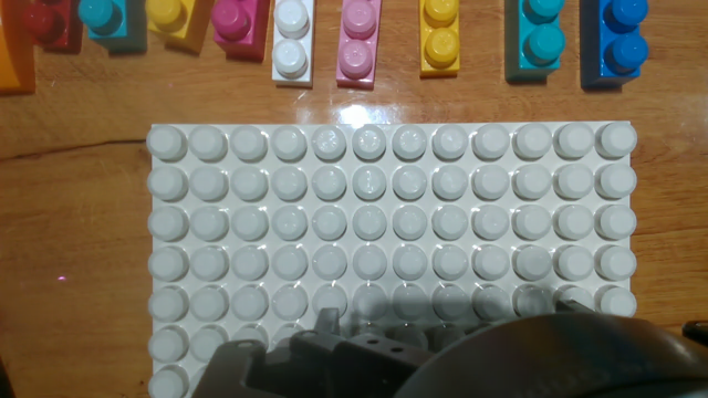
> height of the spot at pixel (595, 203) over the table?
2.6 cm
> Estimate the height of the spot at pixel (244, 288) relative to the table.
3.5 cm
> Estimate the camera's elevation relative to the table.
42.2 cm
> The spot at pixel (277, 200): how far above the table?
2.6 cm
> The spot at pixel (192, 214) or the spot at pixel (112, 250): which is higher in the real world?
the spot at pixel (192, 214)
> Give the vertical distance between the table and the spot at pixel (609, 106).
0.0 cm
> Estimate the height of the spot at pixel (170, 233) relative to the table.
3.7 cm
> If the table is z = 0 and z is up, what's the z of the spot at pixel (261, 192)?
3.4 cm
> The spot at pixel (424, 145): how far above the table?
3.6 cm
